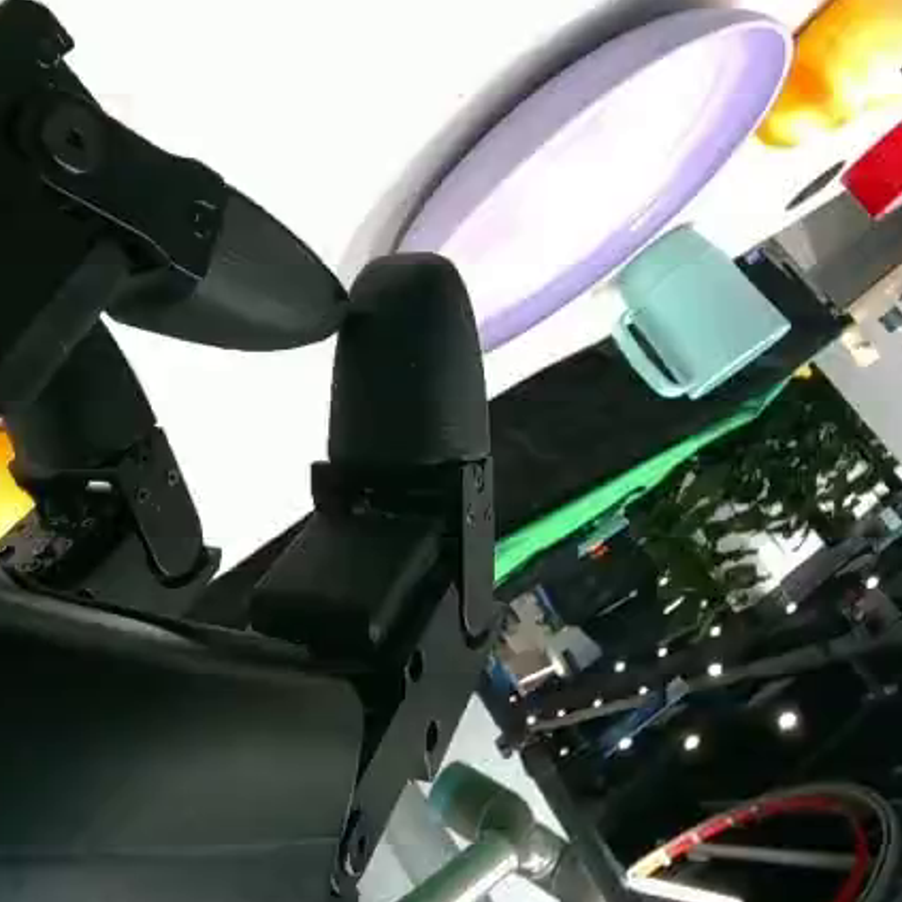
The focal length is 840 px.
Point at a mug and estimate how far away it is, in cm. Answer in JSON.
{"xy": [681, 320], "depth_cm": 52.7}
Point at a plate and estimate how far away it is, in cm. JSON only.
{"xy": [606, 163], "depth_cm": 35.0}
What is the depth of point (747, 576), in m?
4.18
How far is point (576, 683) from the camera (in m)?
4.76
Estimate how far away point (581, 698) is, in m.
4.73
